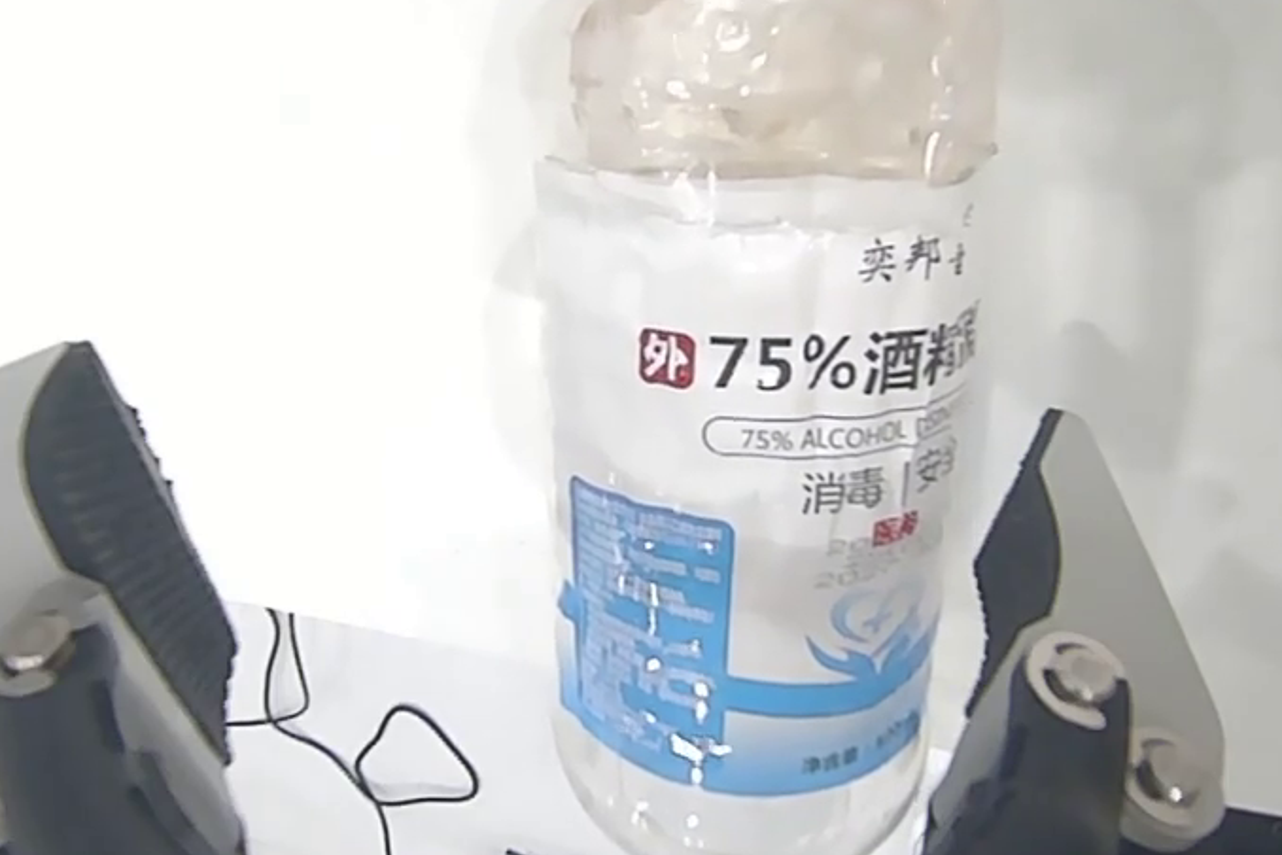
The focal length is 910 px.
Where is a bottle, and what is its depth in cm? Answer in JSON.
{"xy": [759, 224], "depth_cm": 9.5}
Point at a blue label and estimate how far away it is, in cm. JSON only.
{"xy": [651, 681], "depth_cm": 11.5}
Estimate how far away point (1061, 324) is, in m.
0.154
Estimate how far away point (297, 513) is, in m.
0.230
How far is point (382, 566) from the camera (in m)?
0.228
